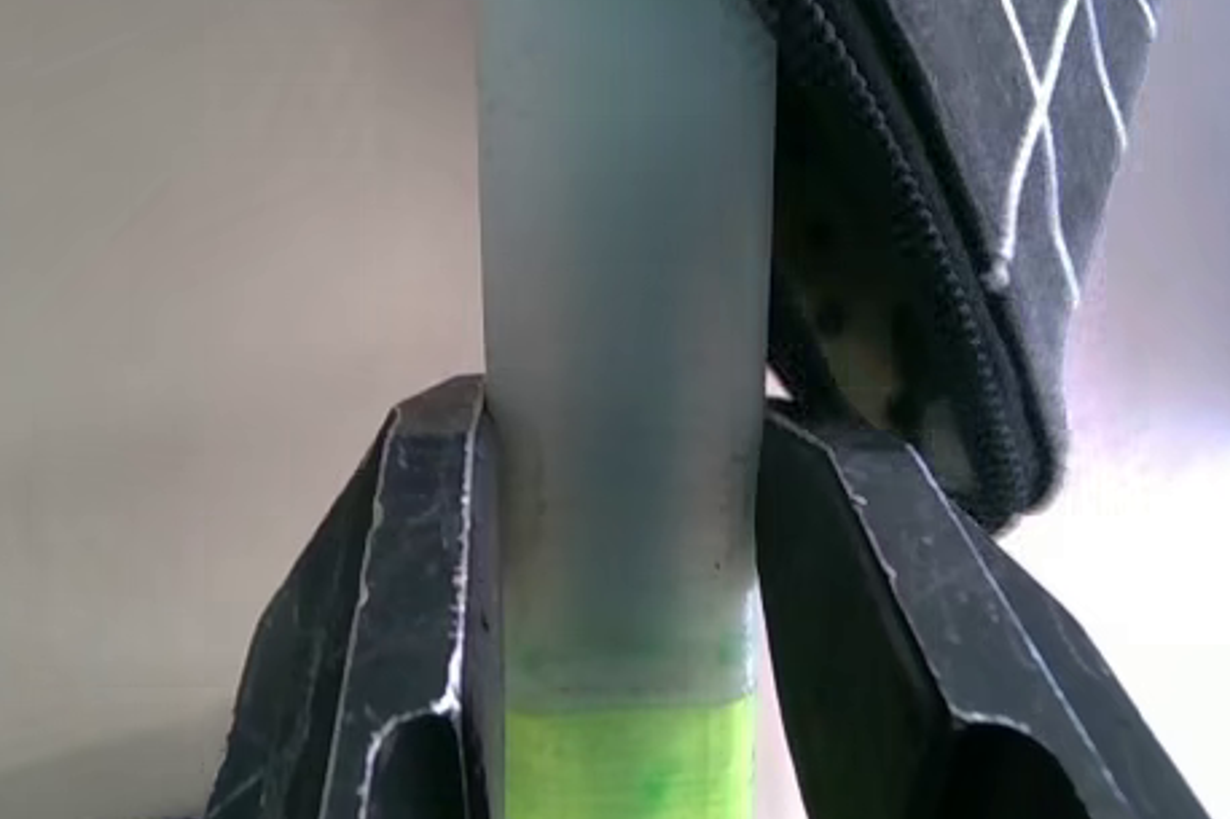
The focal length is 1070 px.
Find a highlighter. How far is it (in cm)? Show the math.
Position in the image: (619, 328)
Edges: (487, 376), (764, 369)
Size in the image = sqrt((764 - 487)^2 + (376 - 369)^2) = 277 px
True size: about 2.3 cm
Distance = focal length * true size / size in the image = 1070 * 2.3 / 277 = 8.9 cm
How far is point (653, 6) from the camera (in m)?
0.08
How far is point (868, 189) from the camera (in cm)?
9.1
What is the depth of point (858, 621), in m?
0.07
